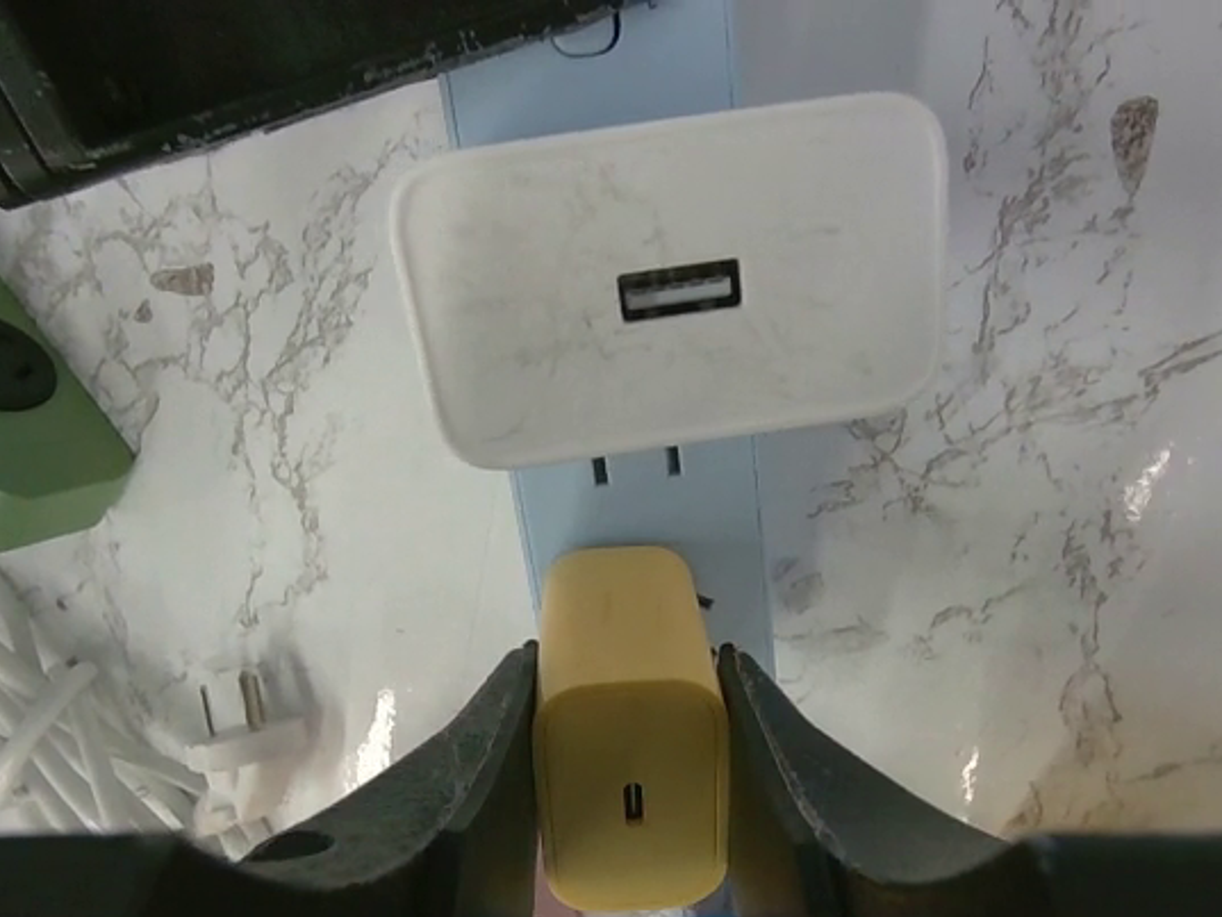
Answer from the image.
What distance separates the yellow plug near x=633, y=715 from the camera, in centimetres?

12.0 cm

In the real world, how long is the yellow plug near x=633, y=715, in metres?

0.058 m

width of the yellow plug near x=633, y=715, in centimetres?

2.6 cm

